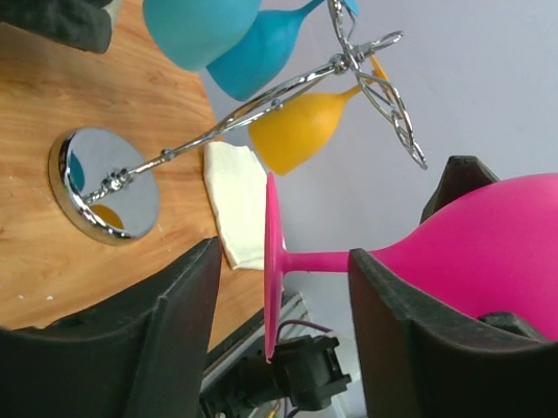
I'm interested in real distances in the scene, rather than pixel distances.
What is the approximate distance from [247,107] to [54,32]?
6.54 inches

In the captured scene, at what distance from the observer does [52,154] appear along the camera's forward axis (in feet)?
1.42

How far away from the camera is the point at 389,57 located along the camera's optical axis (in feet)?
2.50

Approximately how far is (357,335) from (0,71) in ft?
1.52

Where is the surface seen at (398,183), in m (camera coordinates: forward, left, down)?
(0.779, -0.230, -0.048)

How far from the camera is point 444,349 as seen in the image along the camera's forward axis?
0.203ft

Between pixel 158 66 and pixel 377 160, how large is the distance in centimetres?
43.8

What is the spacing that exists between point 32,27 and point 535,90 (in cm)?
73.2

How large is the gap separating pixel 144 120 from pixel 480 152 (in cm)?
57.6

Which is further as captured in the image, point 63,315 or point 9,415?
point 63,315

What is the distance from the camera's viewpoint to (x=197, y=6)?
0.35 m

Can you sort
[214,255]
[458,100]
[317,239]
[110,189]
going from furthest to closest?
[317,239], [458,100], [110,189], [214,255]

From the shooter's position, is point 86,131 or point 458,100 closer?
point 86,131

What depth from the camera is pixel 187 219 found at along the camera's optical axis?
0.62 metres

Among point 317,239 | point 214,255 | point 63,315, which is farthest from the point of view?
point 317,239

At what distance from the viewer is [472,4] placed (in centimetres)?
70.3

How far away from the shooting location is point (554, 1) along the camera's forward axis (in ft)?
2.16

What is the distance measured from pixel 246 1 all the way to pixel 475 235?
298mm

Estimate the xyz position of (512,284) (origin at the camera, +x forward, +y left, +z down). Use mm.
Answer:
(149, -87, 28)

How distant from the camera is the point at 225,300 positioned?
62.6cm

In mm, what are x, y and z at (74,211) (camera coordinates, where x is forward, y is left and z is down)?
(423, 212, 2)

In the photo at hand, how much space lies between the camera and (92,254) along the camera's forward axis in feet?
1.44

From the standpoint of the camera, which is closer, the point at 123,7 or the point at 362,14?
the point at 123,7
